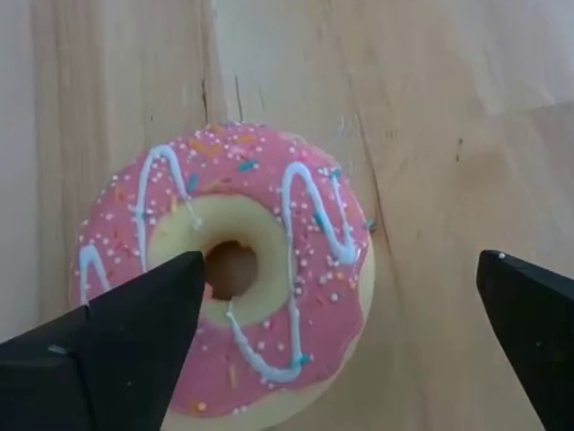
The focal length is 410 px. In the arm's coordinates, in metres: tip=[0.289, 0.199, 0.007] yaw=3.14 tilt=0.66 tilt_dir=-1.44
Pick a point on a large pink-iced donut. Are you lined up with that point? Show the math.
Large pink-iced donut: at (235, 183)
Going straight down, the gripper lands at: (351, 272)
Error right in the image ≈ -0.030 m
Error up in the image ≈ 0.022 m
Image right, in the arm's axes = (cos(yaw), sin(yaw)) = (cos(3.14), sin(3.14)) = (-1.000, 0.002)
Image up, in the arm's axes = (-sin(yaw), cos(yaw)) = (-0.002, -1.000)
Move = error right * image right + error up * image up = -0.030 * (-1.000, 0.002) + 0.022 * (-0.002, -1.000) = (0.030, -0.022) m
Goal = tip + move = (0.289, 0.199) + (0.030, -0.022) = (0.319, 0.177) m
Distance to move = sqrt(0.030^2 + (-0.022)^2) = 0.037 m
Lined up (within 0.02 m)? 0.037 >= 0.02, so no
